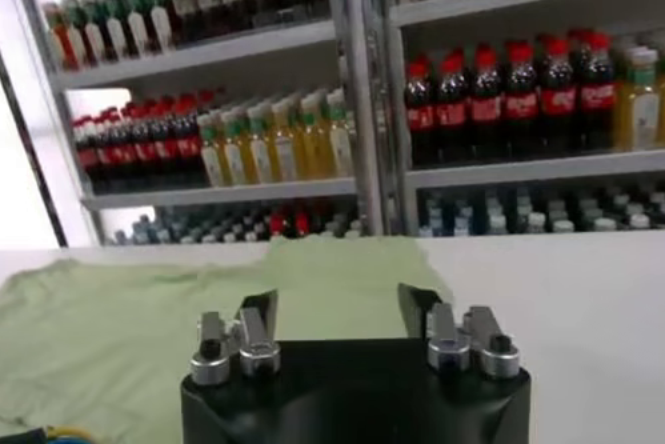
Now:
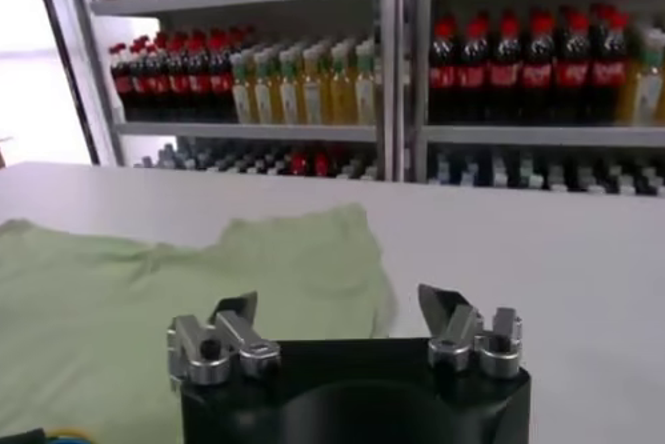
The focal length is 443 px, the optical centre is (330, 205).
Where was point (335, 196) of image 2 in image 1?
[299, 264]
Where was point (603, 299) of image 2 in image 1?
[663, 388]
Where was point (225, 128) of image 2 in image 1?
[200, 193]
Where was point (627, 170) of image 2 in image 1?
[634, 198]
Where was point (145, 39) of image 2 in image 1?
[113, 109]
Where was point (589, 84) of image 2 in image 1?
[580, 110]
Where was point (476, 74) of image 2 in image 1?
[456, 111]
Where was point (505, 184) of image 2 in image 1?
[503, 226]
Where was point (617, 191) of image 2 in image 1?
[628, 222]
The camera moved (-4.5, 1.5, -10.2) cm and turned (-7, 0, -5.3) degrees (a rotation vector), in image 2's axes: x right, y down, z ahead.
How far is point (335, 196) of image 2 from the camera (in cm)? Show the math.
Same point in image 1: (299, 264)
Lens distortion: small
Corrected for the turn = (299, 264) rotated by (7, 0, 5.3) degrees = (296, 207)
Shift in x = 296 - 335 = -39 px
Pixels from centre = 296 - 330 = -34 px
Depth = (focal length × move right - pixels from centre × move ahead) / shift = (443 × (-4.5) - (-34) × (-10.2)) / (-39) = (-1993.5 - 346.8) / (-39) = -2340.3 / (-39) = 60.0 cm
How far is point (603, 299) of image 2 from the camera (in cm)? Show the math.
Same point in image 1: (663, 388)
Lens distortion: small
Corrected for the turn = (663, 388) rotated by (7, 0, 5.3) degrees = (633, 356)
Shift in y = 356 - 299 = 57 px
Pixels from centre = 356 - 205 = 151 px
Depth = (focal length × move down - pixels from centre × move ahead) / shift = (443 × 1.5 - 151 × (-10.2)) / 57 = (664.5 - (-1540.2)) / 57 = 2204.7 / 57 = 38.7 cm
